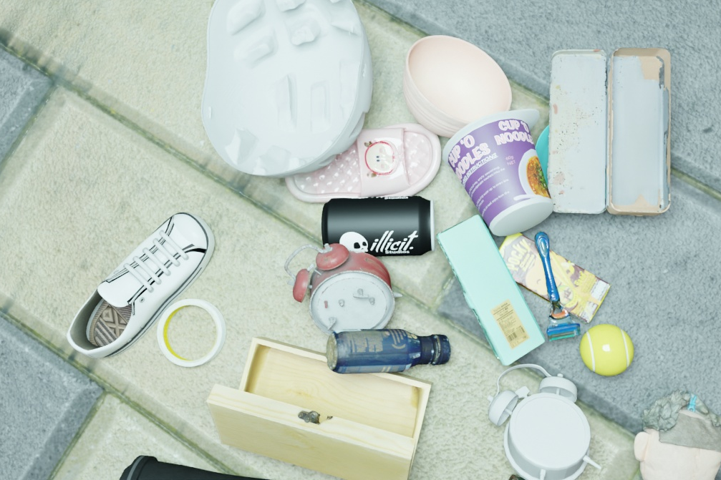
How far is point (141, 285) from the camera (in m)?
0.852
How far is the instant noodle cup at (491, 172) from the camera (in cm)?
83.2
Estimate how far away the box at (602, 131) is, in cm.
83.9
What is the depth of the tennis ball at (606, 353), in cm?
83.6
